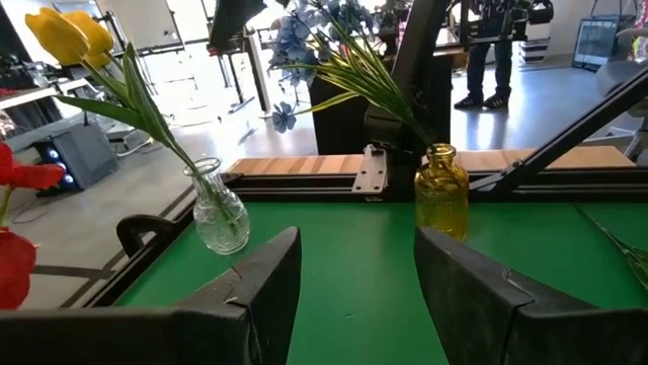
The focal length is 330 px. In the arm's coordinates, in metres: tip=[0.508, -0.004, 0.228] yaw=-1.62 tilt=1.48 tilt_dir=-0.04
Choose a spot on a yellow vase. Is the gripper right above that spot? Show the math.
Yellow vase: pixel (441, 176)
Going straight down, the gripper lands: below the picture
Gap right in the picture ≈ 0.109 m
Gap up in the picture ≈ 0.257 m
Picture right, in the arm's axes = (cos(yaw), sin(yaw)) = (cos(-1.62), sin(-1.62)) = (-0.049, -0.999)
Picture up, in the arm's axes = (-sin(yaw), cos(yaw)) = (0.999, -0.049)
Move = gap right × picture right + gap up × picture up = 0.109 × (-0.049, -0.999) + 0.257 × (0.999, -0.049) = (0.251, -0.121) m
New position = tip + move = (0.508, -0.004) + (0.251, -0.121) = (0.759, -0.125) m
Length of the move = √(0.251² + (-0.121)²) = 0.279 m
Lined up (within 0.02 m)? 0.279 ≥ 0.02, so no
